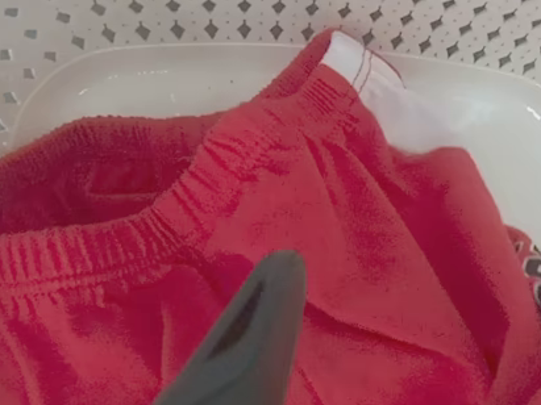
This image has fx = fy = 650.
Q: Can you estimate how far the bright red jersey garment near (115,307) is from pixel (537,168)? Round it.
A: Around 0.17 m, point to point.
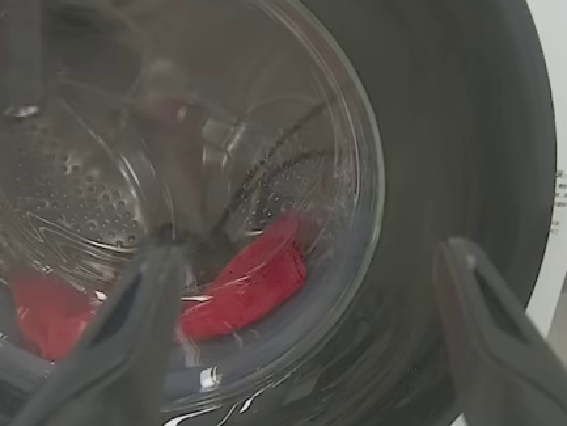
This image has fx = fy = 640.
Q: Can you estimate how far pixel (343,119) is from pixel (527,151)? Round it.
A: Around 0.11 m, point to point.
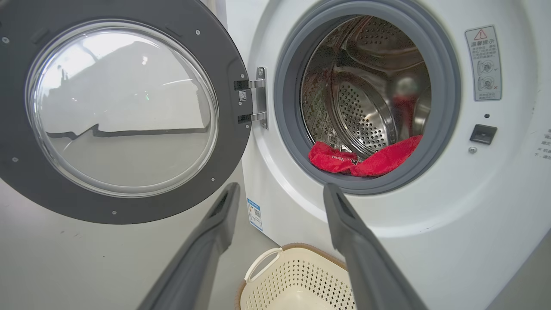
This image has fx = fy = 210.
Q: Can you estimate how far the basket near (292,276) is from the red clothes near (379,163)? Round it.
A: Around 0.34 m, point to point.
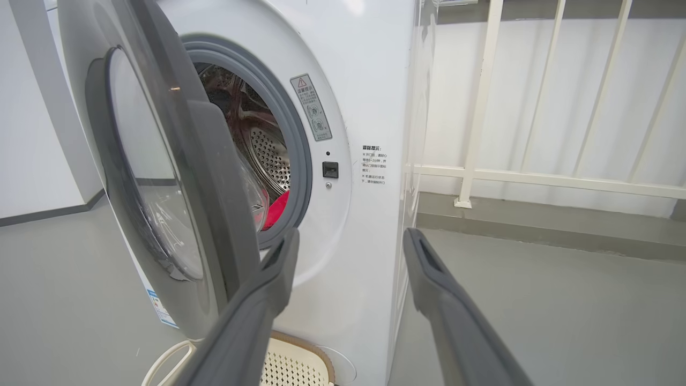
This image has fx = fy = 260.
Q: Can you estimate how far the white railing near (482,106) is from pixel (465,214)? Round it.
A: Around 0.40 m, point to point.
